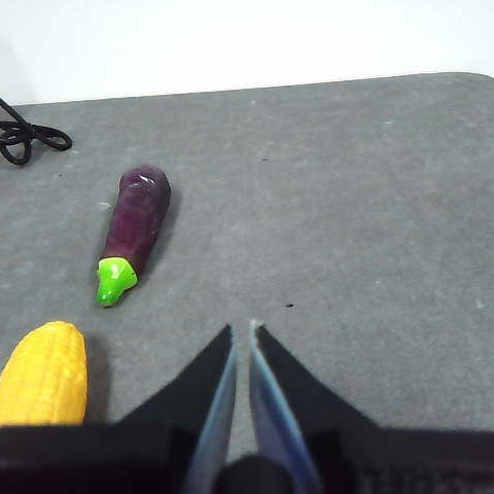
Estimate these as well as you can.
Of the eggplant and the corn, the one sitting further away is the eggplant.
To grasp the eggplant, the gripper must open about 1.4 inches.
